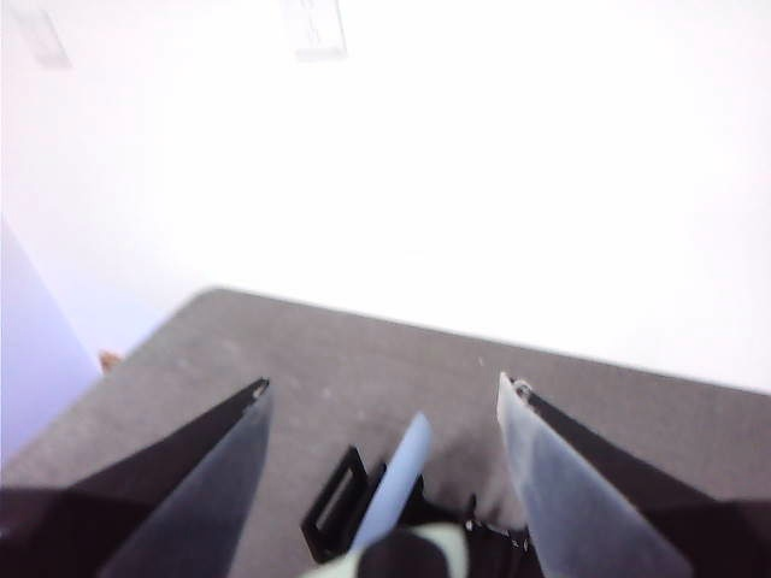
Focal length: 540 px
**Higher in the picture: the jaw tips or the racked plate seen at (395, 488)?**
The jaw tips are higher in the picture.

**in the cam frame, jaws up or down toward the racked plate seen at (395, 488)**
Shift down.

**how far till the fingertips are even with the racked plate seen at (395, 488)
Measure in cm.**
The racked plate seen at (395, 488): 31.6 cm.

